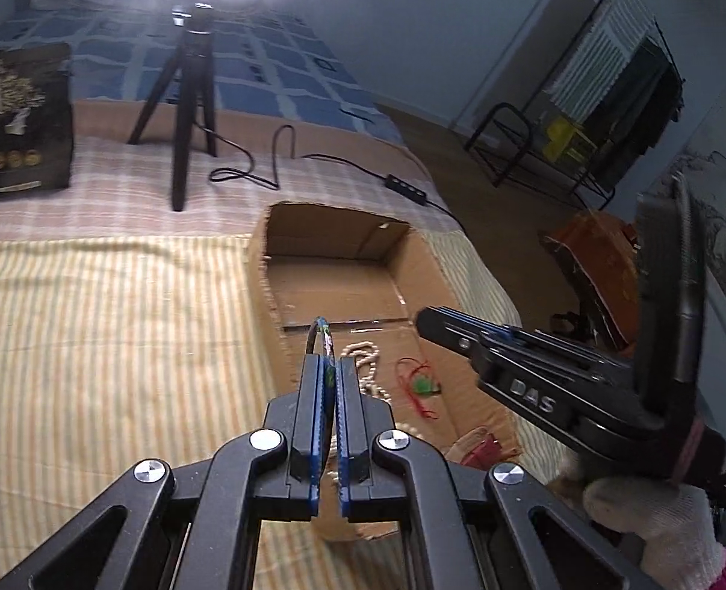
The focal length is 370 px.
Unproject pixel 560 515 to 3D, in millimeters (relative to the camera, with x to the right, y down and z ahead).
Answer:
(39, 42, 54)

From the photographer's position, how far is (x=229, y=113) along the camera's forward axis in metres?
0.468

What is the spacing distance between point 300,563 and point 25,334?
253mm

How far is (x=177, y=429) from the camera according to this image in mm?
215

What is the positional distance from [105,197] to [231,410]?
0.241 meters

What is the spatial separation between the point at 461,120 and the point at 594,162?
3.289ft

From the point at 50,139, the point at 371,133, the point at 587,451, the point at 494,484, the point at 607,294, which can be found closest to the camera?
the point at 494,484

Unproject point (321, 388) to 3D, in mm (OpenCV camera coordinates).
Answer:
(-12, 27, 104)

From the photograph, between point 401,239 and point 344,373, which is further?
point 401,239

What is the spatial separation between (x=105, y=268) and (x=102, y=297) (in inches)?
1.10

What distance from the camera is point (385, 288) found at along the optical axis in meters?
0.386

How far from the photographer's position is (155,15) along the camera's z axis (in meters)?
0.650

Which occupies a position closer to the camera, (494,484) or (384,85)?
(494,484)

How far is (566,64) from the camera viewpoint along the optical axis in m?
1.409

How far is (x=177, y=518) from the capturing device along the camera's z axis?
0.060 meters

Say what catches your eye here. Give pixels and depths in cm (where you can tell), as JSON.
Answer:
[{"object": "clothes rack", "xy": [608, 91], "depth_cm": 163.0}, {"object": "yellow striped sheet", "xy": [55, 362], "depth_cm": 19.0}, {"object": "tripod", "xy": [190, 91], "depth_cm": 27.7}, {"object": "box", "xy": [265, 278]}, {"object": "thin dark bangle", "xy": [321, 335]}]

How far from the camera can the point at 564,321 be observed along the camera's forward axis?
4.140ft

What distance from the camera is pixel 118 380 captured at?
0.694ft
